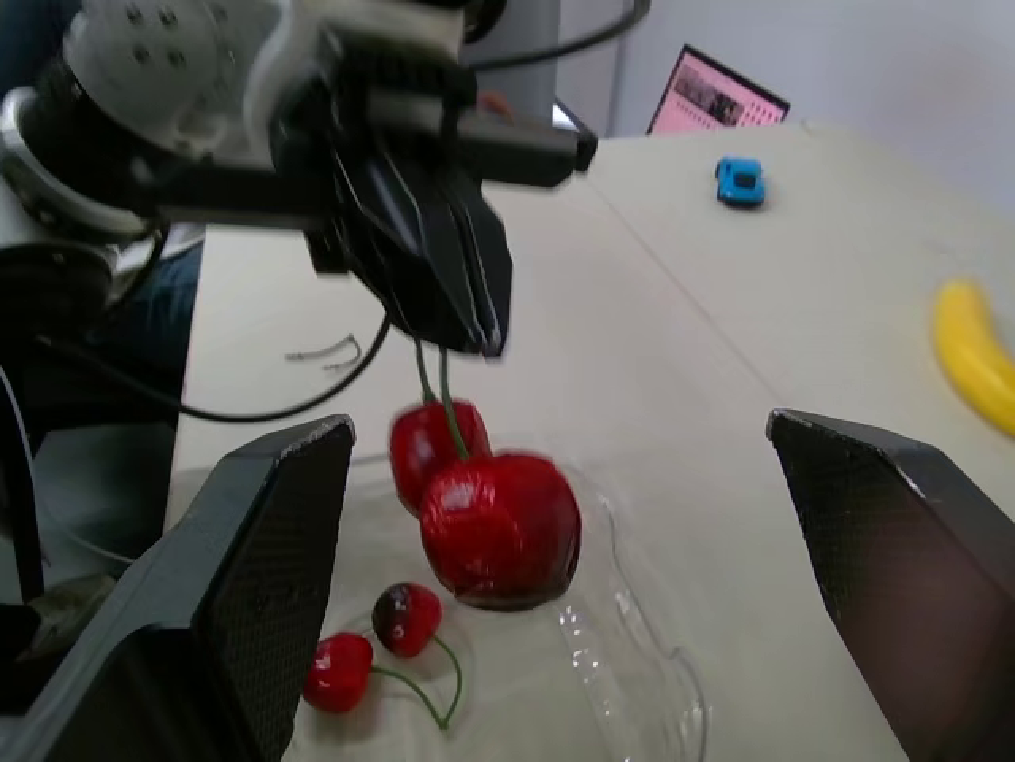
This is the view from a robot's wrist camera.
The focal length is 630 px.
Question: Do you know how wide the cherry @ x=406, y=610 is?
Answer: 3.1 cm.

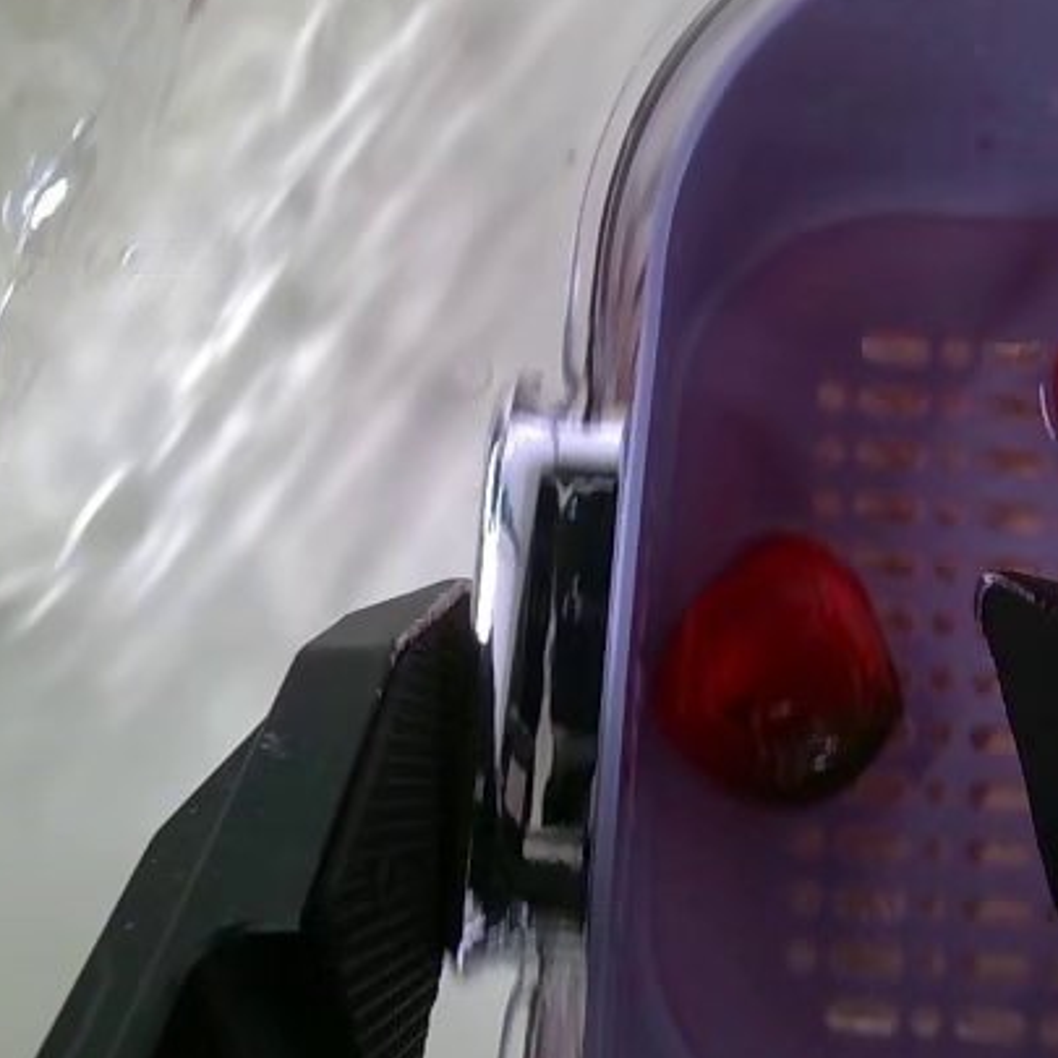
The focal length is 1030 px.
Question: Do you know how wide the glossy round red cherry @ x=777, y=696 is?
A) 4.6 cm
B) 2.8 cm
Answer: B

